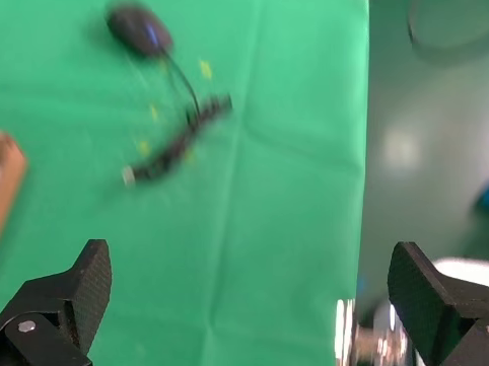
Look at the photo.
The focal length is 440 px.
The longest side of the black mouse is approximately 3.8 inches.
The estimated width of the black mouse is 2.3 inches.
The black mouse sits 23.1 inches from the camera.
